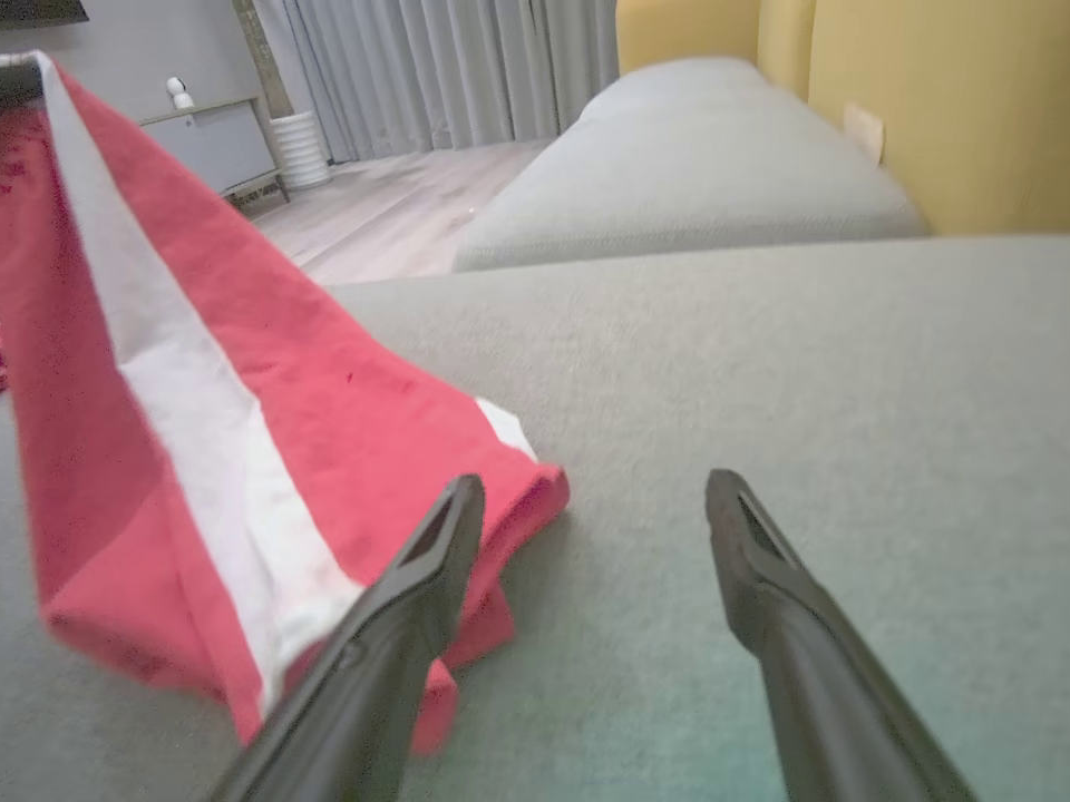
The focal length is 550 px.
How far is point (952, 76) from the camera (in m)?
0.566
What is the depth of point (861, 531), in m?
0.183
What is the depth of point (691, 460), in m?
0.217
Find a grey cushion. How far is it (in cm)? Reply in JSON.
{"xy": [993, 408], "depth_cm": 22.0}
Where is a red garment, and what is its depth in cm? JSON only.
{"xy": [245, 449], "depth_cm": 18.4}
